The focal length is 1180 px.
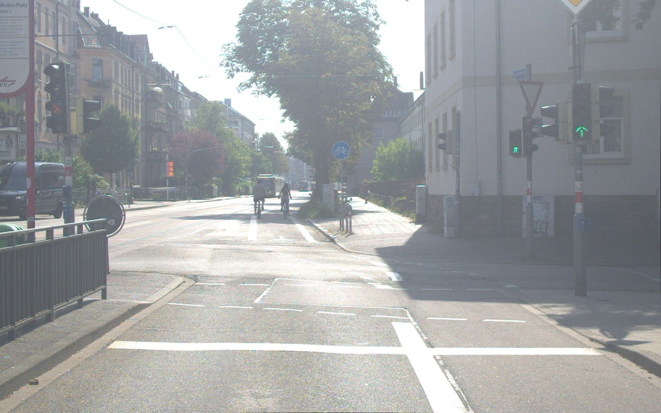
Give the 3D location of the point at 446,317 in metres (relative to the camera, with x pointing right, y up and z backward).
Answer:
(1.46, -1.41, -14.54)

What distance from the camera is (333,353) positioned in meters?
11.1

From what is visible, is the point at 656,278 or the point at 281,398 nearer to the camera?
the point at 281,398

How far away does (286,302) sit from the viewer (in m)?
16.0

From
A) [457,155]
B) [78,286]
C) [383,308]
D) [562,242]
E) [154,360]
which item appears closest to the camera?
[154,360]

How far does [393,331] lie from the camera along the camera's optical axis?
13.0 m

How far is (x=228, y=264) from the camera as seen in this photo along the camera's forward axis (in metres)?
22.8

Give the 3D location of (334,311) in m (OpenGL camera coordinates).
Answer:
(0.08, -1.37, -14.91)

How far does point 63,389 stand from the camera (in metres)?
8.92

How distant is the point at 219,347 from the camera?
37.5 feet

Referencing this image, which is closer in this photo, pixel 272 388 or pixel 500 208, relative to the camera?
pixel 272 388

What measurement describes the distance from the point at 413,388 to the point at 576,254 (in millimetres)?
17246

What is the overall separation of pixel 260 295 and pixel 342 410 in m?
8.52

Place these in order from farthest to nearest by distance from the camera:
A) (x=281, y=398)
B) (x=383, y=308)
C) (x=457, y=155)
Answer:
1. (x=457, y=155)
2. (x=383, y=308)
3. (x=281, y=398)

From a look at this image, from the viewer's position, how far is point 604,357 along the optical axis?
11.1 m

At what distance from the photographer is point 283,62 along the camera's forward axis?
6570cm

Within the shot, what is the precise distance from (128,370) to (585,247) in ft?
61.7

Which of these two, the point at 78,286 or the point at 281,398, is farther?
the point at 78,286

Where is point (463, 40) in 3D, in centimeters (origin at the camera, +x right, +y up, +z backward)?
(379, 448, -3295)

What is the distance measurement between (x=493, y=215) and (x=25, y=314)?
2088cm

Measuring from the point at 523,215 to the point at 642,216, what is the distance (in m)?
2.95

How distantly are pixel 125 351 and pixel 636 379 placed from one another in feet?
15.1

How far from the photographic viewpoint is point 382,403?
8543 millimetres
